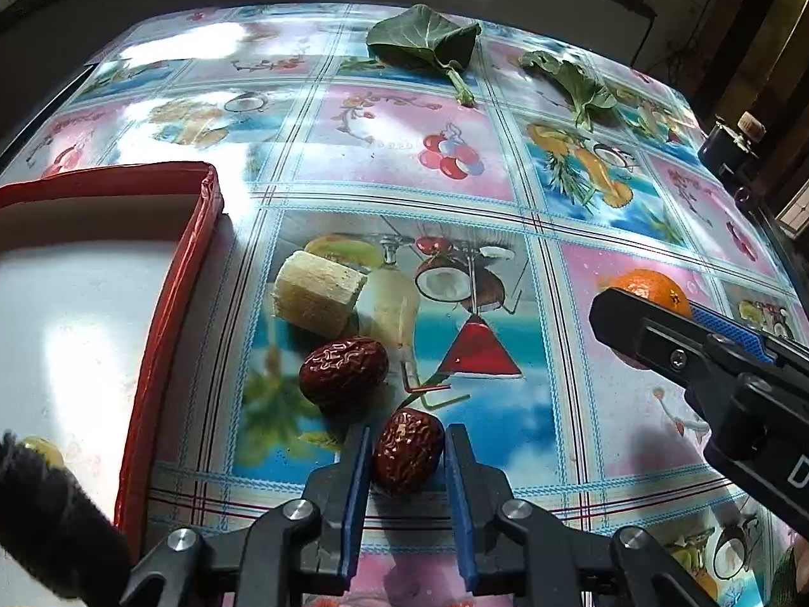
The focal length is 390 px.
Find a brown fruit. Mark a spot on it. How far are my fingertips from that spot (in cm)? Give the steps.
Where the fingertips would meet: pixel (406, 436), depth ≈ 13.1 cm
Brown fruit: pixel (406, 456), depth ≈ 11.4 cm
Ahead = object depth - fingertip depth = 11.4 - 13.1 = -1.7 cm
Right of the fingertips ≈ 0.0 cm
Down from the fingertips ≈ 0.2 cm
Distance = √(ahead² + right² + down²) = √((-1.7)² + 0.0² + 0.2²) = 1.7 cm
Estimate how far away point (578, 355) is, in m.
0.166
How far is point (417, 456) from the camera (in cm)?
11.5
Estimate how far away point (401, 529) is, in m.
0.122
